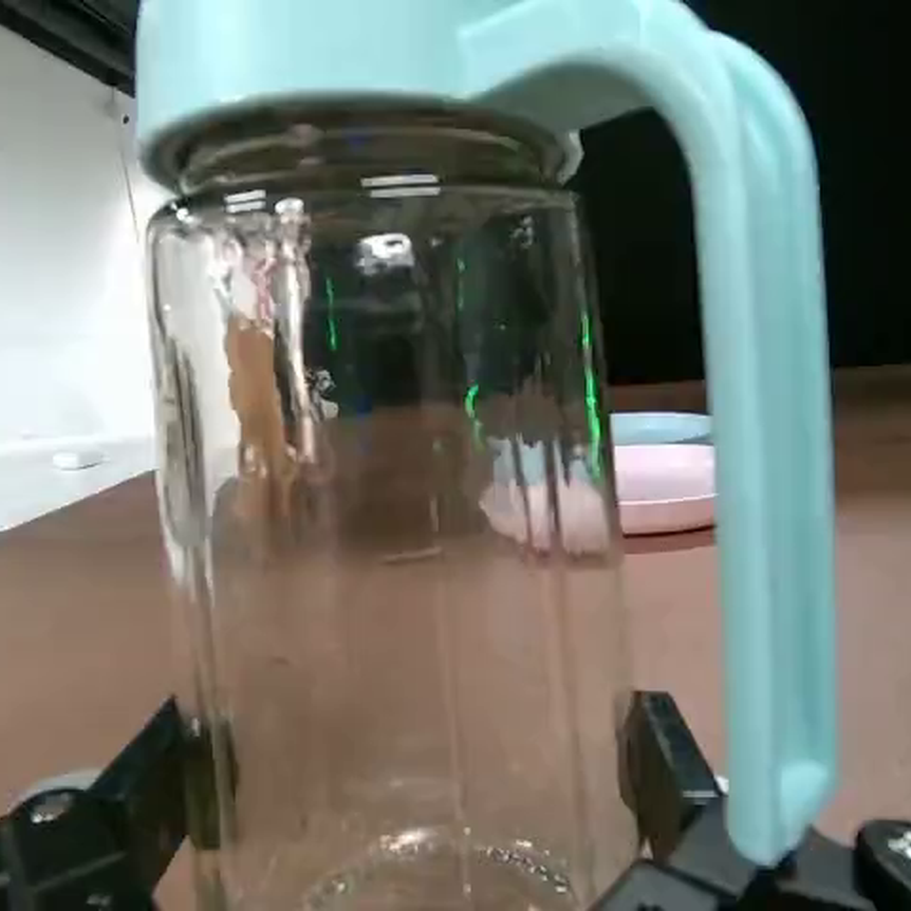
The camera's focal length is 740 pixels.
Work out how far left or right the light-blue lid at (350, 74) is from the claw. 0.6 cm to the left.
